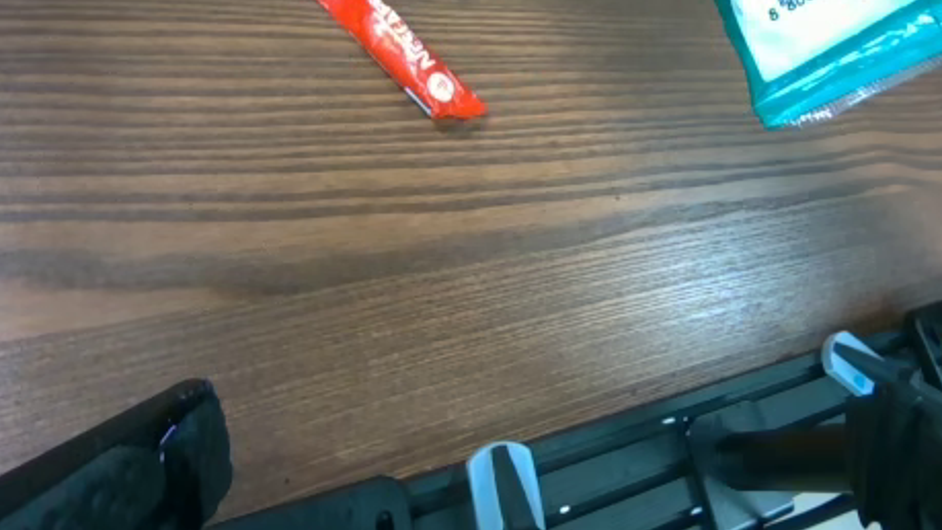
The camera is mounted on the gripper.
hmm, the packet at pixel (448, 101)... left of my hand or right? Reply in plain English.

Left.

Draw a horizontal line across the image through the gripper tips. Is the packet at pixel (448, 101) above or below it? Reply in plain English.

The packet at pixel (448, 101) appears above the gripper tips in the image.

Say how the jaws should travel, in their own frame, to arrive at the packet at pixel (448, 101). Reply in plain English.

Go 4.9 centimetres left, 3.9 centimetres down and 24.2 centimetres forward.

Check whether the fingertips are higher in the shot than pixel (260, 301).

No.

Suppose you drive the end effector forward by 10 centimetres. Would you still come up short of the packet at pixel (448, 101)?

yes

